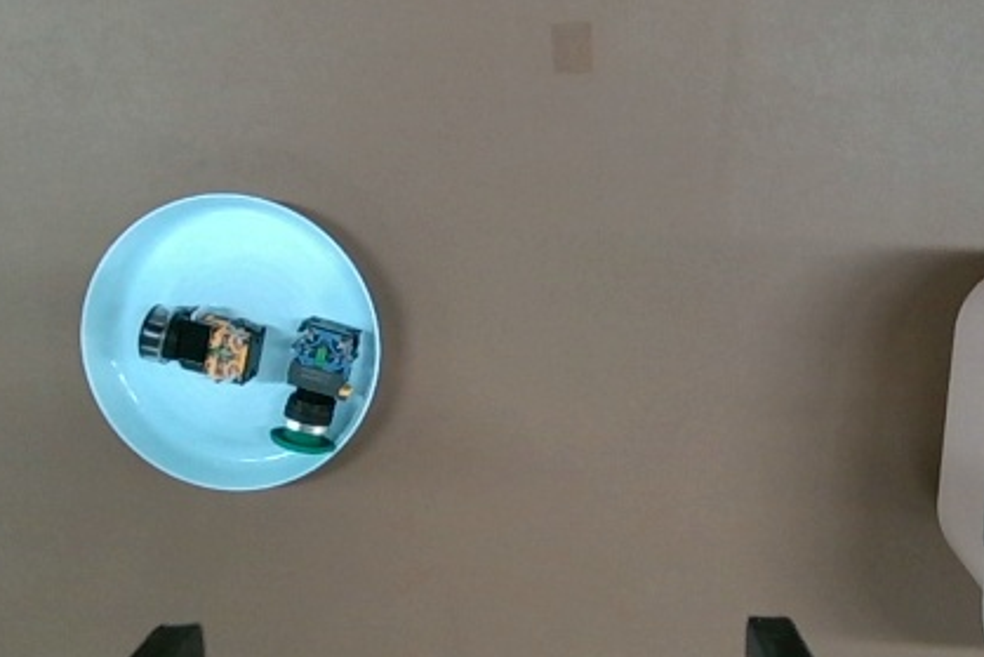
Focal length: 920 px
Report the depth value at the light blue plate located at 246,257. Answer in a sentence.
In camera coordinates, the light blue plate located at 246,257 has a depth of 0.567 m.
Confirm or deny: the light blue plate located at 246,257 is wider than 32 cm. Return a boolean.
False
